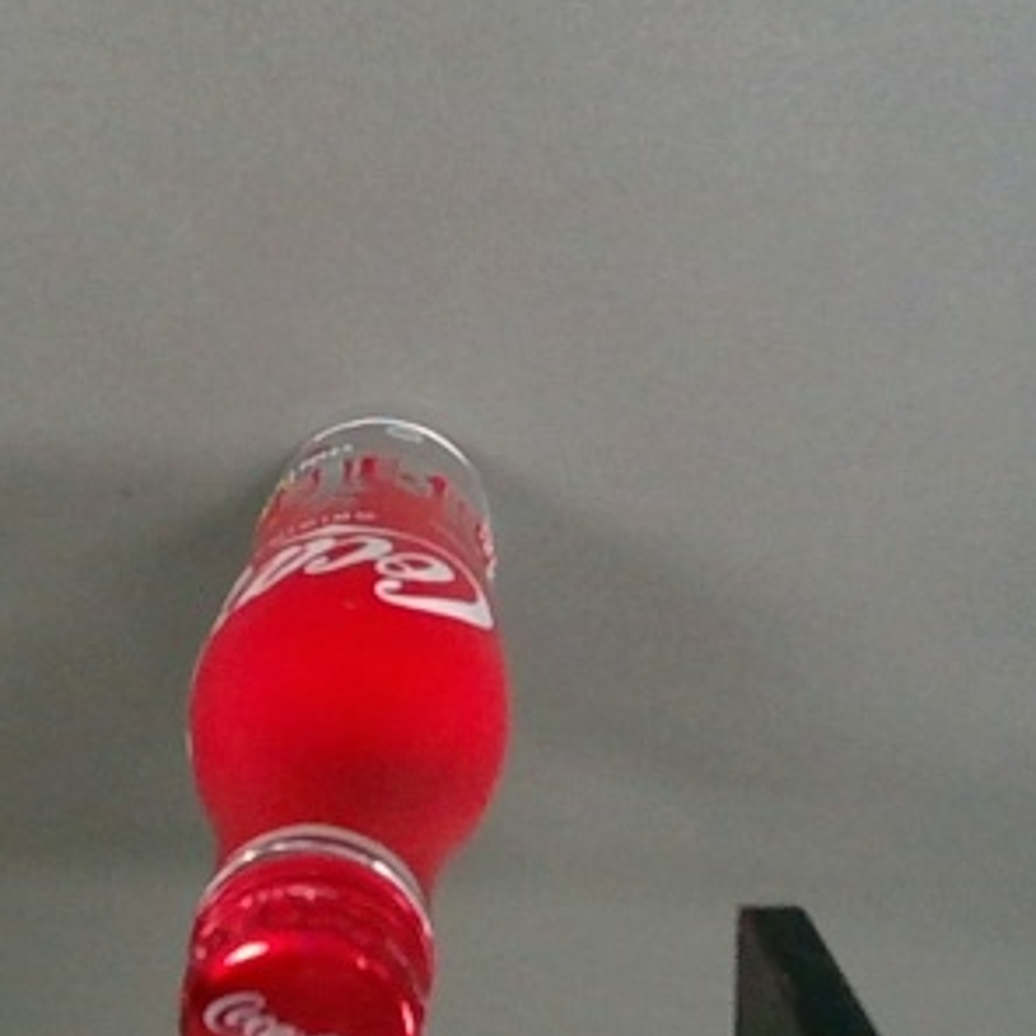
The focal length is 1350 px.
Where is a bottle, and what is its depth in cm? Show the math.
Location: (348, 694)
Edges: (195, 773), (496, 780)
Size in the image = √((496 − 195)² + (780 − 773)²) = 301 px
Actual size ≈ 4.0 cm
Distance = focal length × actual size ÷ size in the image = 1350 × 4.0 ÷ 301 = 17.9 cm
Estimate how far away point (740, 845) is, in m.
0.337
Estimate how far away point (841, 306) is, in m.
0.304
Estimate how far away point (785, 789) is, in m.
0.333
